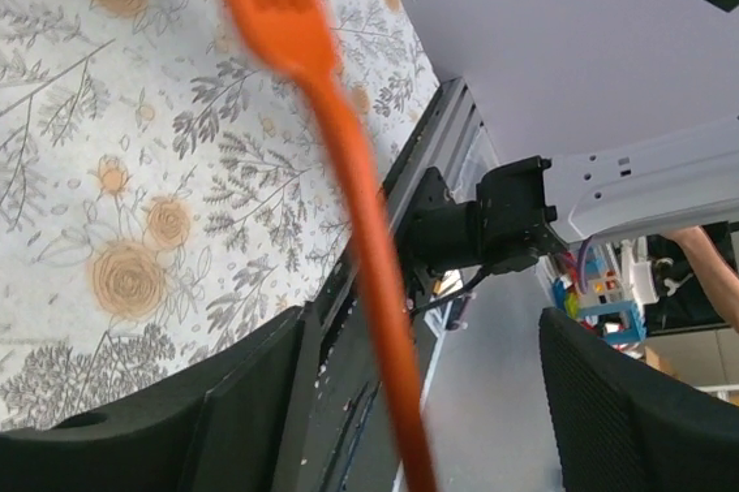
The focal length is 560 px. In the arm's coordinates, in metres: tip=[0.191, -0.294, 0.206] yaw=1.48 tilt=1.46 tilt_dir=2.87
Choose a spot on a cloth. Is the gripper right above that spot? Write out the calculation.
Cloth: pixel (114, 216)
Going straight down, the gripper lands at: (32, 391)
Offset right in the image ~ 0.010 m
Offset up in the image ~ 0.091 m
Image right, in the arm's axes = (cos(yaw), sin(yaw)) = (cos(1.48), sin(1.48)) = (0.091, 0.996)
Image up, in the arm's axes = (-sin(yaw), cos(yaw)) = (-0.996, 0.091)
Move = offset right * image right + offset up * image up = 0.010 * (0.091, 0.996) + 0.091 * (-0.996, 0.091) = (-0.090, 0.018) m
Goal = tip + move = (0.191, -0.294) + (-0.090, 0.018) = (0.101, -0.276) m
Length of the move = sqrt((-0.090)**2 + 0.018**2) = 0.092 m
Lined up (within 0.02 m)? 0.092 >= 0.02, so no
